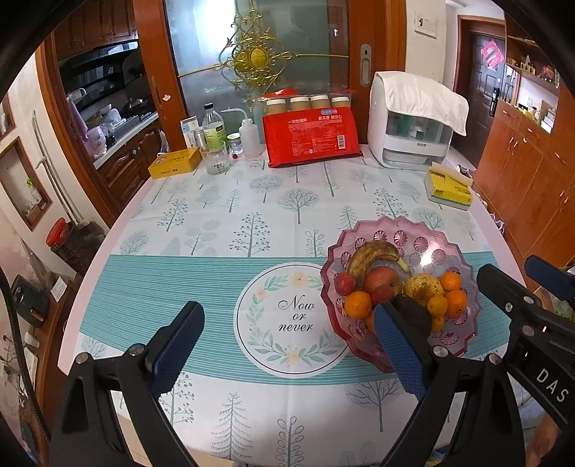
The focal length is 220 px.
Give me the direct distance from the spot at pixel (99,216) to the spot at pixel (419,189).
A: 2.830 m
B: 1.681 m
B

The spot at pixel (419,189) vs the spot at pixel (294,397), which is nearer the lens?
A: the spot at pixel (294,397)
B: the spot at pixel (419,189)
A

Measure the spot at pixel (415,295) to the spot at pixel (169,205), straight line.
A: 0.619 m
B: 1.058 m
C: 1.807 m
A

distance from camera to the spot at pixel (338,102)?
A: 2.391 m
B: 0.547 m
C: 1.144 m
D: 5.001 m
B

